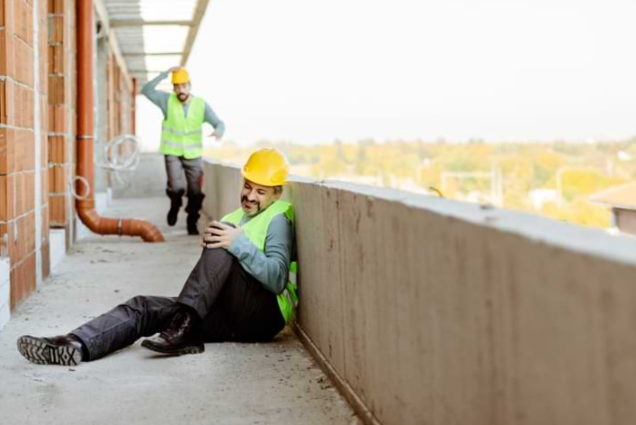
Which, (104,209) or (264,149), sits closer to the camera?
(264,149)

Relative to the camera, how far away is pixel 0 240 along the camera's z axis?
5809 mm

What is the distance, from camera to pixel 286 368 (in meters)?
4.61

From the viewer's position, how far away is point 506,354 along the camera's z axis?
7.06 ft

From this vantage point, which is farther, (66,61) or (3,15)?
(66,61)

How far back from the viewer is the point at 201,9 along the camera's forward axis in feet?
56.0

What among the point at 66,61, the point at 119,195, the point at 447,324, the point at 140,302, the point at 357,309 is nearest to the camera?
the point at 447,324

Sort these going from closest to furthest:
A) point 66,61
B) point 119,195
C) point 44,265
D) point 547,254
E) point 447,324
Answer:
point 547,254, point 447,324, point 44,265, point 66,61, point 119,195

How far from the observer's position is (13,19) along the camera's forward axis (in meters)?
5.94

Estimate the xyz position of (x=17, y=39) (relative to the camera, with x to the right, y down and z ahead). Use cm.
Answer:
(-192, -111, 606)

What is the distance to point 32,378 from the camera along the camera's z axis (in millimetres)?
4378

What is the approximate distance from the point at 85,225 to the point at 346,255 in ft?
22.3

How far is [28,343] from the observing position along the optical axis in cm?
461

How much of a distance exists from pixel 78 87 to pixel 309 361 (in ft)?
19.5

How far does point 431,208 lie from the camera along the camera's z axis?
2.66 metres

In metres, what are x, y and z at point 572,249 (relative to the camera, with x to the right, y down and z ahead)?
(0.47, 0.07, 1.79)

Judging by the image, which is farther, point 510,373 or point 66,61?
point 66,61

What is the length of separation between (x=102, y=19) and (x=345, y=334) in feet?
43.5

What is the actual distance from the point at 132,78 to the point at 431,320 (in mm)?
30012

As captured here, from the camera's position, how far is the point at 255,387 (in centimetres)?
424

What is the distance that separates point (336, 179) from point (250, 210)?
32.9 inches

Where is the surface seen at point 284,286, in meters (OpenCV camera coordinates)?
(-0.17, 0.39, 4.99)

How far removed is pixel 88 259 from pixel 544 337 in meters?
7.49
